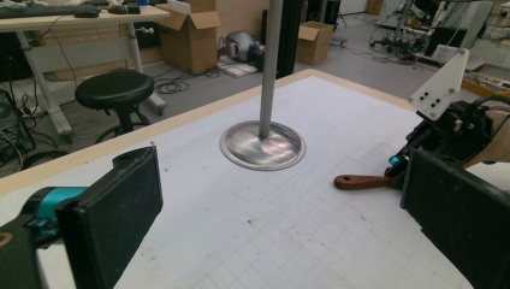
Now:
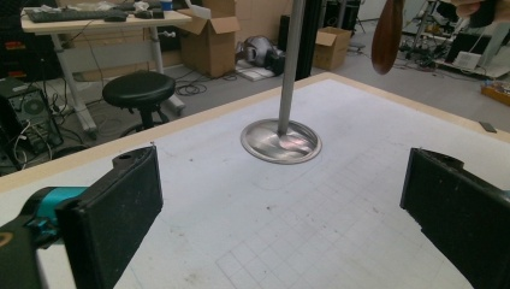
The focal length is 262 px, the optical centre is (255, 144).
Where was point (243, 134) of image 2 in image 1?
[223, 138]
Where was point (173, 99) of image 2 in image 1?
[154, 98]
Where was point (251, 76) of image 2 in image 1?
[235, 72]
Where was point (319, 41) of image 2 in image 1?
[302, 36]
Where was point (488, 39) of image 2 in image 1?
[464, 32]
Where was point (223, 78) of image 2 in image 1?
[205, 75]
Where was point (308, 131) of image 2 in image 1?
[291, 134]
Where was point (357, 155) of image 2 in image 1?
[343, 158]
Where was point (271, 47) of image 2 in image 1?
[253, 42]
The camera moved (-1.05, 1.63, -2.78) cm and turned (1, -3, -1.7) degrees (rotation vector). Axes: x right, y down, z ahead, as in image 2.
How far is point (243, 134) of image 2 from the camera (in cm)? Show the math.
In image 1: (223, 138)
Lens distortion: small
Without the rotation = (223, 138) rotated by (-1, 3, 1.7) degrees = (237, 142)
Disparity in y = 142 − 134 = 8 px, too small to triangulate
Depth by eye ≈ 49.4 cm
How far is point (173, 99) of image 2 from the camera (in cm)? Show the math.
In image 1: (154, 98)
Lens distortion: small
Without the rotation = (154, 98) rotated by (-1, 3, 1.7) degrees = (171, 101)
Disparity in x = 171 − 173 = -2 px, too small to triangulate
Depth by eye ≈ 192.5 cm
